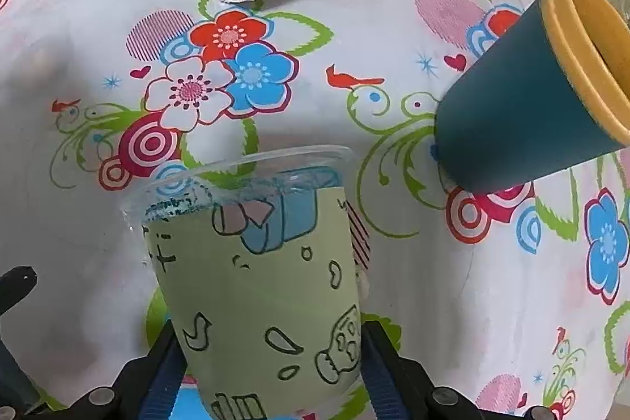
When the floral tabletop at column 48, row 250 and the green party cup are compared by camera distance, the farther is the floral tabletop.
The green party cup measures 54 mm across.
